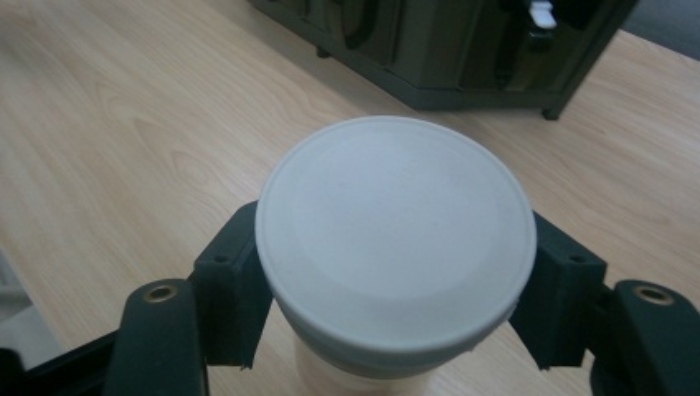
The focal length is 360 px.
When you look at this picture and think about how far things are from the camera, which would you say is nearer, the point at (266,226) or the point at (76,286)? point at (266,226)
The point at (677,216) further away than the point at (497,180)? Yep
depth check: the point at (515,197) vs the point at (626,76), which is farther point at (626,76)
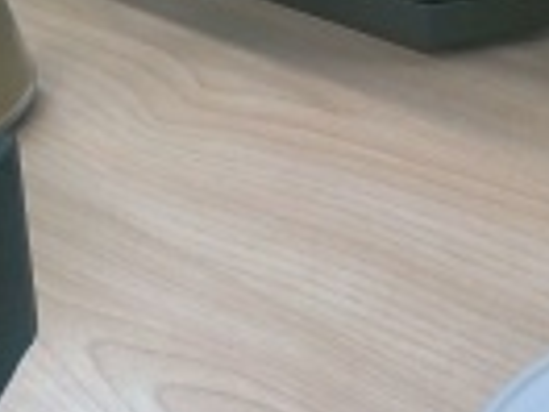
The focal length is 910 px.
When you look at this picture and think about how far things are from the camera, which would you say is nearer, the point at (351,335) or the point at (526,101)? point at (351,335)
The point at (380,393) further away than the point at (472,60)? Nope
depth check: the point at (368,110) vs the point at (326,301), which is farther point at (368,110)
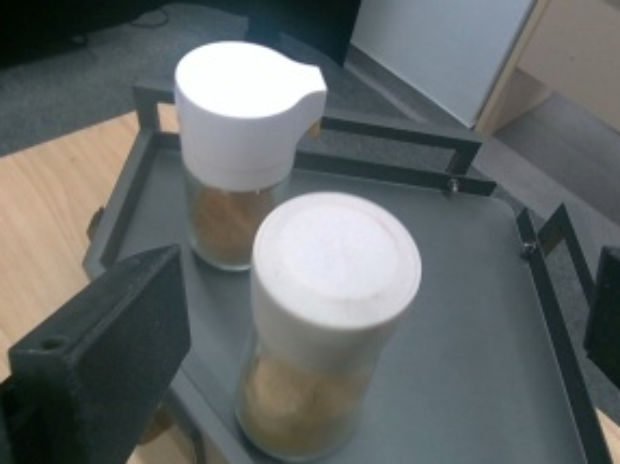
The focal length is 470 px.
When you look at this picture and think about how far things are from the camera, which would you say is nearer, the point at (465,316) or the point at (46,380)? point at (46,380)
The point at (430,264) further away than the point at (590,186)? Nope
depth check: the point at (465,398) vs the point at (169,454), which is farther point at (169,454)
